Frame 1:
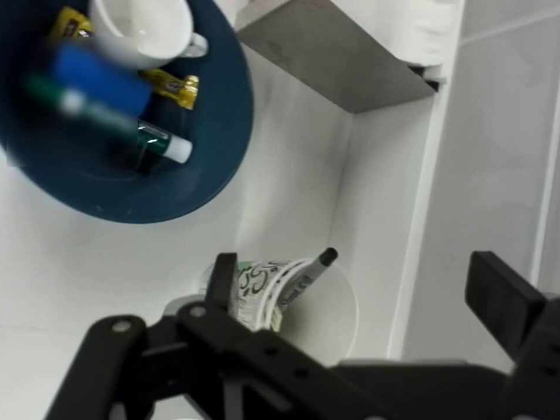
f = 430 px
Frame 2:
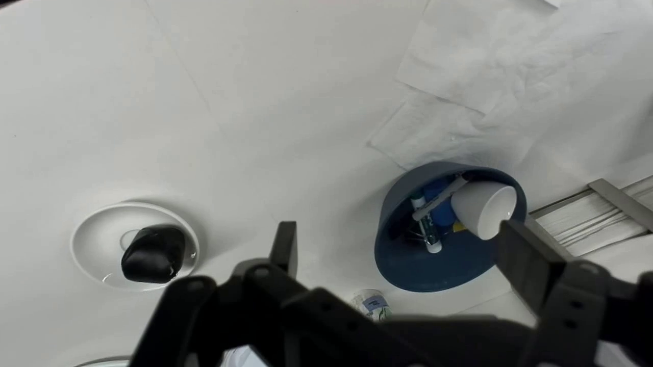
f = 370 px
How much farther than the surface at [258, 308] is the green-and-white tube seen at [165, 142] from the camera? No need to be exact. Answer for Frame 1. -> Approx. 5 centimetres
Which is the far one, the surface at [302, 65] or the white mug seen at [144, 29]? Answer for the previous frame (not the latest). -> The surface at [302, 65]
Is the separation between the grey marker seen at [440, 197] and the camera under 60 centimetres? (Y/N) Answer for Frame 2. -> Y
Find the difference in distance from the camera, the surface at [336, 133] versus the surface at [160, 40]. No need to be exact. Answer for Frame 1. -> Approx. 19 centimetres
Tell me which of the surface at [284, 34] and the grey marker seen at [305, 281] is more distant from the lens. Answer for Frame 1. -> The surface at [284, 34]
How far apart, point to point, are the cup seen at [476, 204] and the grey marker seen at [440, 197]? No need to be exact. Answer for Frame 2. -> Approx. 4 centimetres
